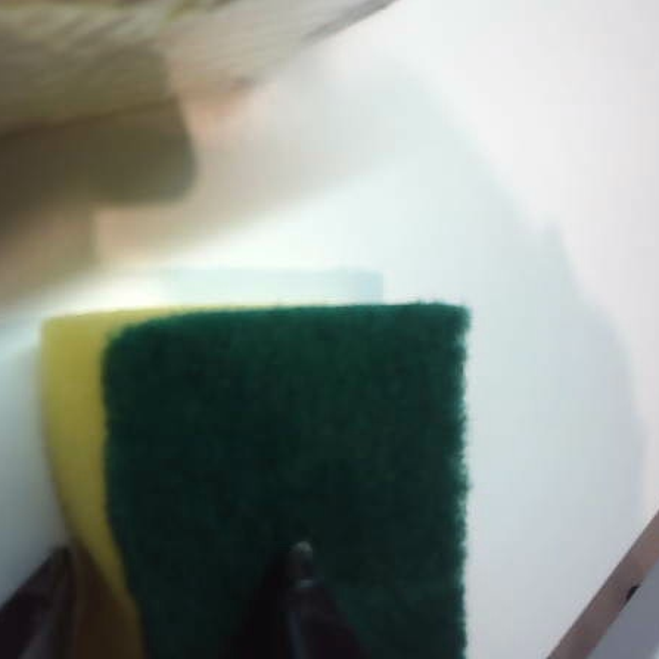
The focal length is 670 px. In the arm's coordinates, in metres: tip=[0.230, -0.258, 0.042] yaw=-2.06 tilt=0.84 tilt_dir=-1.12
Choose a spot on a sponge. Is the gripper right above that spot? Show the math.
Sponge: at (218, 438)
Where the gripper would land: (177, 574)
Offset right in the picture ~ -0.001 m
Offset up in the picture ~ 0.020 m
Picture right, in the arm's axes = (cos(yaw), sin(yaw)) = (cos(-2.06), sin(-2.06)) = (-0.470, -0.883)
Picture up, in the arm's axes = (-sin(yaw), cos(yaw)) = (0.883, -0.470)
Move = offset right * picture right + offset up * picture up = -0.001 * (-0.470, -0.883) + 0.020 * (0.883, -0.470) = (0.018, -0.009) m
Target = tip + move = (0.230, -0.258) + (0.018, -0.009) = (0.248, -0.267) m
Length of the move = sqrt(0.018**2 + (-0.009)**2) = 0.02012 m
Lined up (within 0.02 m)? 0.02012 >= 0.02, so no
